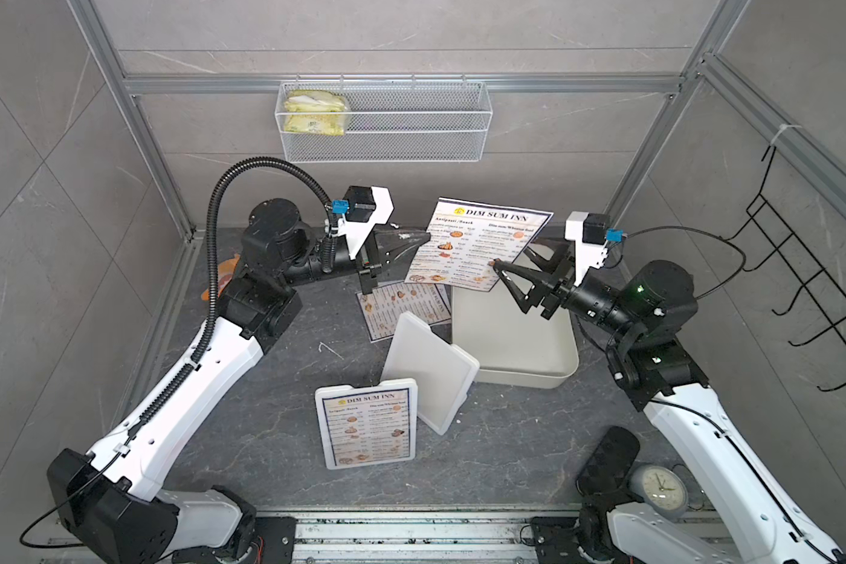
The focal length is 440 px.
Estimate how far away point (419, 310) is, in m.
1.05
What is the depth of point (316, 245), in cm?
54.3
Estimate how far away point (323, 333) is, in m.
1.02
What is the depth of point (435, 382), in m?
0.83
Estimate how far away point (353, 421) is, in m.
0.75
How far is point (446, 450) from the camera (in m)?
0.85
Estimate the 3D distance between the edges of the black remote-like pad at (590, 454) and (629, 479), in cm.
7.3
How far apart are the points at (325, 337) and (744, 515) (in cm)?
75.7
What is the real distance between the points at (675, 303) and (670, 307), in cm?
1.0
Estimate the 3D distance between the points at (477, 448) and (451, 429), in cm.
6.0
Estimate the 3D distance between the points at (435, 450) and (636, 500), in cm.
33.7
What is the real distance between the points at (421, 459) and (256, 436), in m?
0.33
